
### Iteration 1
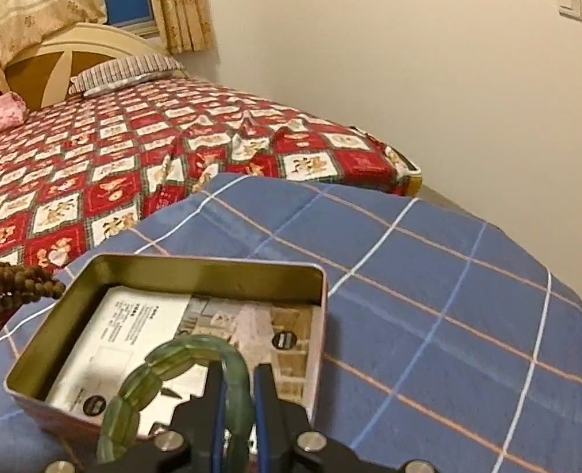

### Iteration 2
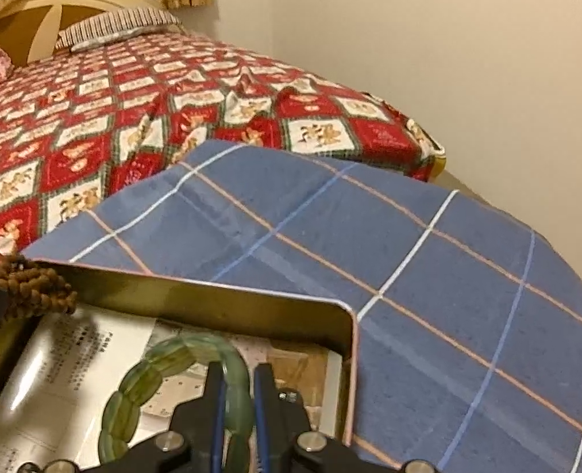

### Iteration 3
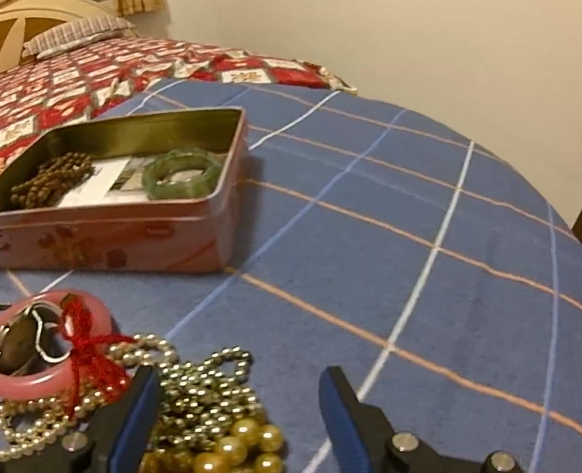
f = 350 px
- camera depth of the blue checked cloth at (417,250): 21.9 cm
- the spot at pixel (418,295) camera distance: 18.9 cm
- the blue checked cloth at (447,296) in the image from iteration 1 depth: 29.0 cm
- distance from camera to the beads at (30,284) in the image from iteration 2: 15.0 cm
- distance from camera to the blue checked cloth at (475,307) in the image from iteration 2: 22.3 cm
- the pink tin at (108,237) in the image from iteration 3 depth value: 18.0 cm
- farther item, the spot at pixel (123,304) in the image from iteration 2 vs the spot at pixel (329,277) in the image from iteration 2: the spot at pixel (329,277) in the image from iteration 2
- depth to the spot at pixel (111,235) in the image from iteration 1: 40.3 cm
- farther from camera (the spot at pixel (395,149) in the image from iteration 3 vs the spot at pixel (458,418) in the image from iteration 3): the spot at pixel (395,149) in the image from iteration 3
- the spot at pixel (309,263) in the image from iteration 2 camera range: 24.8 cm
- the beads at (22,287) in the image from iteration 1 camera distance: 15.2 cm
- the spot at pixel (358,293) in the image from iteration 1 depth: 29.7 cm
